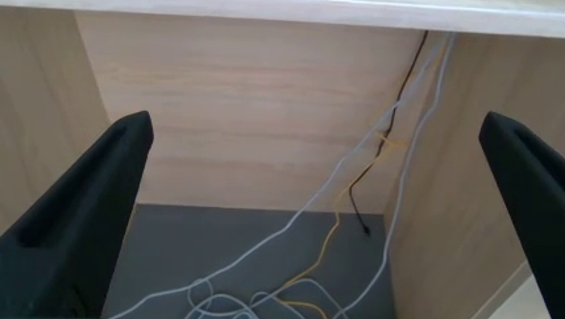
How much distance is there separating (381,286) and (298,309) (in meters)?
0.240

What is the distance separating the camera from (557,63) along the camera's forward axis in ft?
1.830

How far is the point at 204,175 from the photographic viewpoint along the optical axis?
1.257m

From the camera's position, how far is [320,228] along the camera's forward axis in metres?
1.321

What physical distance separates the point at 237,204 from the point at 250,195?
0.215 ft

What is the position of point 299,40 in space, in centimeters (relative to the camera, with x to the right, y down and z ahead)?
(3.7, -25.1, 91.0)

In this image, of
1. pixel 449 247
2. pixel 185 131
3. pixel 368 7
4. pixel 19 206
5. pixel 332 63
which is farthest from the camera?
pixel 185 131

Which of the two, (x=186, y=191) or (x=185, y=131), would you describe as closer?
(x=185, y=131)

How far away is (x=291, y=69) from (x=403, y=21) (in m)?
0.686

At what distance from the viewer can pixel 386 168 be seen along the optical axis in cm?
119.0

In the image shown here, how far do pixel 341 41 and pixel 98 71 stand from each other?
1.811 ft

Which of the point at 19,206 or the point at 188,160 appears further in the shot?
the point at 188,160

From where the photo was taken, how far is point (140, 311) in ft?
3.848

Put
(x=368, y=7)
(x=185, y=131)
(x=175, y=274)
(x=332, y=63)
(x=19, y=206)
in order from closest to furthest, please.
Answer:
1. (x=368, y=7)
2. (x=19, y=206)
3. (x=332, y=63)
4. (x=185, y=131)
5. (x=175, y=274)

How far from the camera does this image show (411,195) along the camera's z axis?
3.560 ft

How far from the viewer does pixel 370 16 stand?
290mm

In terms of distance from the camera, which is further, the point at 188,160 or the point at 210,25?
the point at 188,160

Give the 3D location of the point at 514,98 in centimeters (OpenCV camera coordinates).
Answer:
(35.3, -9.3, 65.3)

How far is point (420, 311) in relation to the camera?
1007 millimetres

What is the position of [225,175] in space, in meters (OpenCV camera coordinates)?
(-0.160, 0.047, 1.254)

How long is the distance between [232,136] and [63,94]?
0.408 metres

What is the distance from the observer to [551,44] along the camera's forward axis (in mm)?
572

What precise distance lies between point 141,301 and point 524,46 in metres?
1.073
